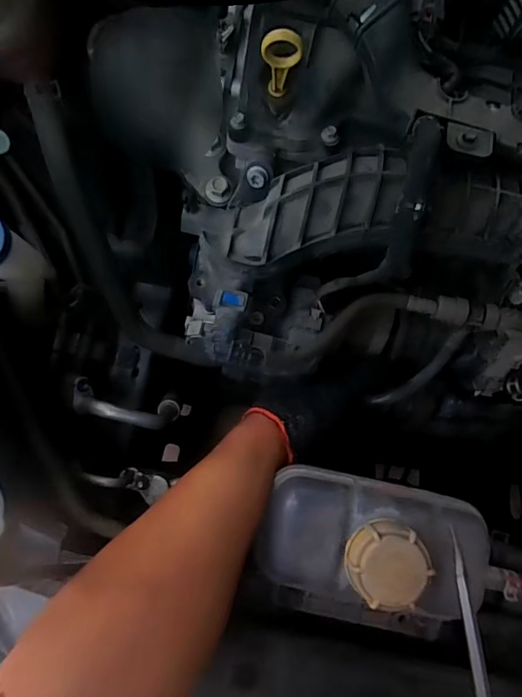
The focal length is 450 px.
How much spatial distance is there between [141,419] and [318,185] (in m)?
0.292

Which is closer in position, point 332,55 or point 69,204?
point 332,55

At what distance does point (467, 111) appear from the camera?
0.999 ft

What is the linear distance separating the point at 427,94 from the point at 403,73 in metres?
0.022

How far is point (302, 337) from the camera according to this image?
33.7 centimetres

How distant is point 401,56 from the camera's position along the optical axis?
28.8 cm

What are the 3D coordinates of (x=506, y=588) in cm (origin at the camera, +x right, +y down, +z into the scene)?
(17.8, 17.4, 32.5)

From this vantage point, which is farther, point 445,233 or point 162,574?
point 445,233

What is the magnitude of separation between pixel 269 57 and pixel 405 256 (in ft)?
0.519

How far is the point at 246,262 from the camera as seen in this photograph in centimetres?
31.6

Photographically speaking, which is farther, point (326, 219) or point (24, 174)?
point (24, 174)

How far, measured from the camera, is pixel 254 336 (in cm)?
34.0

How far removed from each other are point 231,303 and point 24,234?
295 millimetres

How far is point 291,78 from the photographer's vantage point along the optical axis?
319mm

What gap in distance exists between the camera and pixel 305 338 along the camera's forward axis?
0.336 meters

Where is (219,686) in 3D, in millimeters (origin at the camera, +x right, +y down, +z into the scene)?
(-28, 228, 303)

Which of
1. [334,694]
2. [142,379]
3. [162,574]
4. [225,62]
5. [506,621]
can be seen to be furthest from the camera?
[142,379]

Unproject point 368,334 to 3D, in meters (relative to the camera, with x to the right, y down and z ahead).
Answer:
(0.099, -0.013, 0.411)

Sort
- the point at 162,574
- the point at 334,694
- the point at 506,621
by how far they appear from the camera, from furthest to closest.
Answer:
the point at 506,621, the point at 334,694, the point at 162,574

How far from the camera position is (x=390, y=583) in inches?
11.43

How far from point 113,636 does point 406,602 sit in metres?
0.182

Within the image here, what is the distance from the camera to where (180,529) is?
0.927 ft

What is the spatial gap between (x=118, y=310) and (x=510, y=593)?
0.414 metres
